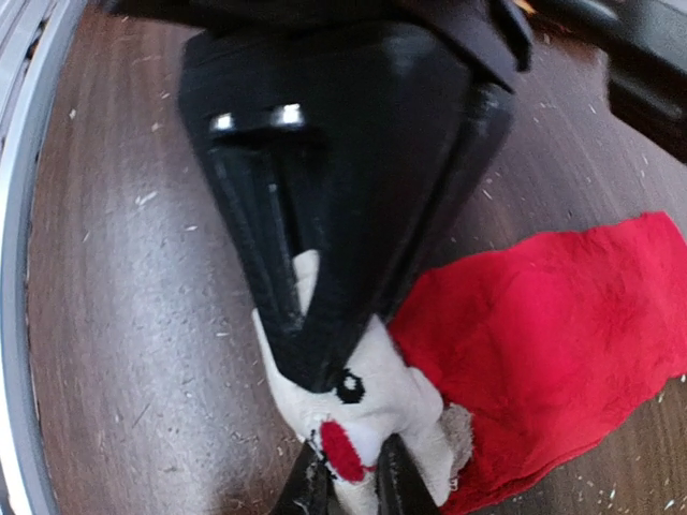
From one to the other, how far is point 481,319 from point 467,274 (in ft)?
0.050

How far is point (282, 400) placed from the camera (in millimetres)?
86

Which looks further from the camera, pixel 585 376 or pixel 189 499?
pixel 585 376

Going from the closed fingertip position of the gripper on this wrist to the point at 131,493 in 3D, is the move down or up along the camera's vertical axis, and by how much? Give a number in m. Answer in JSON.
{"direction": "down", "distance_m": 0.019}

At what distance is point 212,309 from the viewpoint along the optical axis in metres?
0.105

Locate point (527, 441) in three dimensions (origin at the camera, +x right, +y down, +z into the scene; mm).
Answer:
(58, 60, 97)

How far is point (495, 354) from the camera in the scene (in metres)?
0.105

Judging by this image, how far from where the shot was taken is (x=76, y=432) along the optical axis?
3.33 inches

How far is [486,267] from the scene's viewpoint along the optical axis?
11.4 cm

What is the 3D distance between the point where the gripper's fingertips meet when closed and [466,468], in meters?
0.036

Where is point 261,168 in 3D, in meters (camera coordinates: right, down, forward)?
(-0.018, -0.018, 0.072)

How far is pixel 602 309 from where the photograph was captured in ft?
0.373

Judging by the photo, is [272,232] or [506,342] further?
[506,342]

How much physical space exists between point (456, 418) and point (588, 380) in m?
0.056

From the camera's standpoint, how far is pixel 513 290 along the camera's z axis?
0.356 ft

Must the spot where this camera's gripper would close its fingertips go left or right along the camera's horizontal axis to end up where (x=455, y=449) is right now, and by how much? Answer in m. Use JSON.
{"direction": "right", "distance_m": 0.029}

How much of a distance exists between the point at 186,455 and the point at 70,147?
0.412ft

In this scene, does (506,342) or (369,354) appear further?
(506,342)

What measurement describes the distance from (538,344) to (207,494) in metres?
0.113

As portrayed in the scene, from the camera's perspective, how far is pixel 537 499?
99 millimetres

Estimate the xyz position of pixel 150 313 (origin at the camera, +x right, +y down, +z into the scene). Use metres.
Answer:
(-0.062, 0.018, 0.102)

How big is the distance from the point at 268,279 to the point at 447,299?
5.9 centimetres

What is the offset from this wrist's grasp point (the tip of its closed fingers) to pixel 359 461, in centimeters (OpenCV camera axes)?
(0.1, -0.9, -2.1)

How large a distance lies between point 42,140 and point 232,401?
0.137m

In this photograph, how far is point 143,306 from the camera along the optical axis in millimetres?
102
